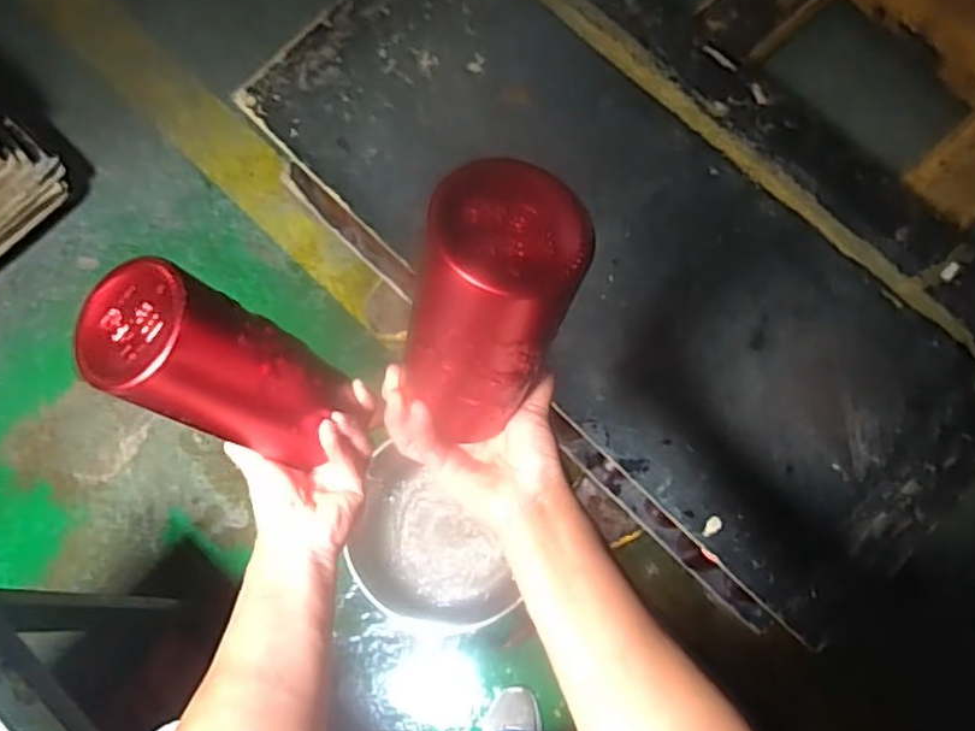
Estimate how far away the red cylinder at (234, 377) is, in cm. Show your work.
Edge pixels: (81, 306), (324, 452)
Real size: about 18.6 cm
Size in the image = sqrt((324 - 81)^2 + (452 - 306)^2) = 283 px
Focal length: about 740 px
Depth = focal length * real size / size in the image = 740 * 18.6 / 283 = 48.6 cm
